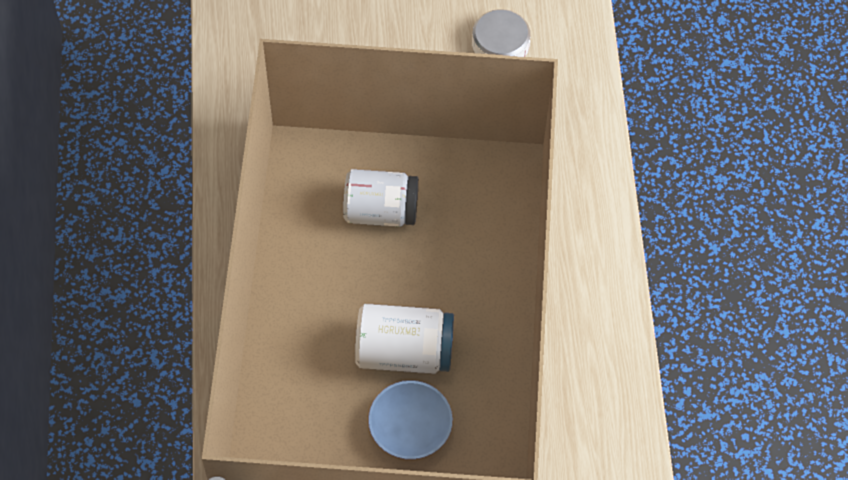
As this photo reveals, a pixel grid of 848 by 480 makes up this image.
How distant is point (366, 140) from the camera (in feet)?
8.73

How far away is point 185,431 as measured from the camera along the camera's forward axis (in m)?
3.30

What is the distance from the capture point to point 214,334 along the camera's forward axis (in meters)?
2.52

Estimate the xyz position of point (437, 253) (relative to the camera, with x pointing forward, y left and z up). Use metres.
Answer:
(2.579, -0.019, -0.019)

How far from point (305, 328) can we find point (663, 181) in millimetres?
1216

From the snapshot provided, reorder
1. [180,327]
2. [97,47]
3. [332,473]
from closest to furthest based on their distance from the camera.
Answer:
[332,473] < [180,327] < [97,47]

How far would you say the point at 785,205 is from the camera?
3523 millimetres

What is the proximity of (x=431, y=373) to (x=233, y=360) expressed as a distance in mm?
273

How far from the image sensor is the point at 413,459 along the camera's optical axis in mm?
2438

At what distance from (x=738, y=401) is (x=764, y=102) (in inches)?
25.21

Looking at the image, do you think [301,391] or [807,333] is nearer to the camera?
[301,391]

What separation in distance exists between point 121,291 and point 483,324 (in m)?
1.10

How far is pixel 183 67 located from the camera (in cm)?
365.1

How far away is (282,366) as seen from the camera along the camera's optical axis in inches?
98.31

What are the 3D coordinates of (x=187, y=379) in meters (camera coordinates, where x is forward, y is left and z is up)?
(3.343, 0.427, -0.252)

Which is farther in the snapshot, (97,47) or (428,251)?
(97,47)

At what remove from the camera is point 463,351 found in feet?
8.24
